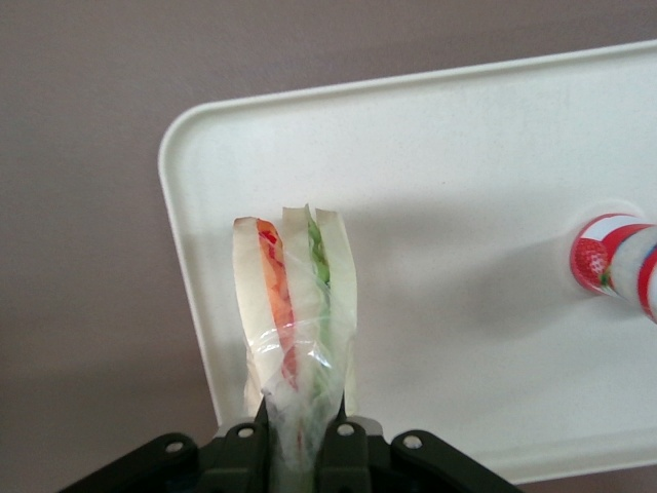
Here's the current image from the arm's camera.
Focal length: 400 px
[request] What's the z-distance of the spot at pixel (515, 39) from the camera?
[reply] 217 mm.
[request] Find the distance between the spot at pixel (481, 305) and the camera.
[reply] 249 mm.
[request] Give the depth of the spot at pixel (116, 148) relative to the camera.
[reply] 224 mm.
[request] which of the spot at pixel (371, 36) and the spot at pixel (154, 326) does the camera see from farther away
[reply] The spot at pixel (154, 326).
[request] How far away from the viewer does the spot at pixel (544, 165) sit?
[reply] 231 mm.
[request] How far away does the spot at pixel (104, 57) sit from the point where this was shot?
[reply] 214 mm.
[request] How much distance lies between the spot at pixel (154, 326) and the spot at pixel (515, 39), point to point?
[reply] 269 mm.
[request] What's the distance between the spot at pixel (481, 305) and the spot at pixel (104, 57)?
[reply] 261 mm.
